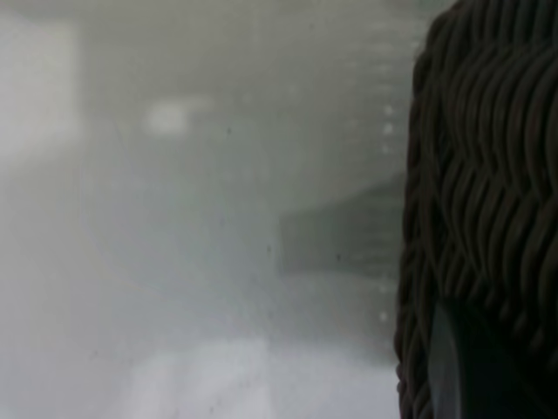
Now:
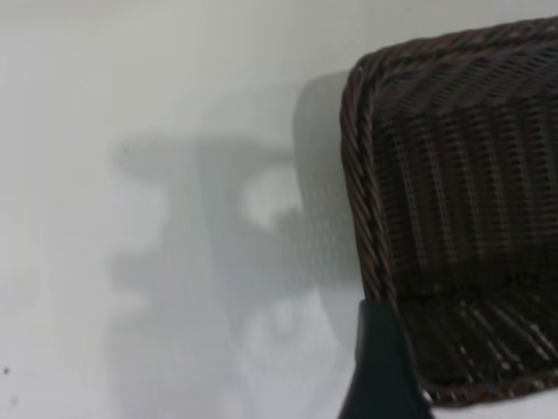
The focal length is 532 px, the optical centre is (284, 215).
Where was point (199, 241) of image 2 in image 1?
[16, 204]
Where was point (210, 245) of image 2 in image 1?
[45, 217]
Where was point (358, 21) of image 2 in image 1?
out of view
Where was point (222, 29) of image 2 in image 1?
out of view
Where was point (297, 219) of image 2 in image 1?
[255, 185]
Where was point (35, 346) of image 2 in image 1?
out of view
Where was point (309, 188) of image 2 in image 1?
[292, 124]
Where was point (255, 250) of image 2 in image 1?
[151, 239]
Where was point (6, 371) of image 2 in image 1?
out of view
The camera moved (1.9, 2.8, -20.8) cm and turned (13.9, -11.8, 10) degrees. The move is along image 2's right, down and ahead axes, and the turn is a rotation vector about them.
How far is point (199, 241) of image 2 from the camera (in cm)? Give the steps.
In image 1: (16, 204)
Lens distortion: small
Corrected for the turn = (16, 204) rotated by (-13.9, 11.8, -10) degrees = (149, 367)
Shift in y = 367 − 241 = 126 px
Pixels from centre = 367 − 215 = 152 px
Depth = (focal length × move down − pixels from centre × move ahead) ÷ shift = (532 × 2.8 − 152 × (-20.8)) ÷ 126 = (1489.6 − (-3161.6)) ÷ 126 = 4651.2 ÷ 126 = 36.9 cm
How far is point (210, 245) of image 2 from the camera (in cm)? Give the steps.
In image 1: (45, 217)
Lens distortion: small
Corrected for the turn = (45, 217) rotated by (-13.9, 11.8, -10) degrees = (175, 376)
Shift in y = 376 − 245 = 131 px
Pixels from centre = 376 − 215 = 161 px
Depth = (focal length × move down − pixels from centre × move ahead) ÷ shift = (532 × 2.8 − 161 × (-20.8)) ÷ 131 = (1489.6 − (-3348.8)) ÷ 131 = 4838.4 ÷ 131 = 36.9 cm
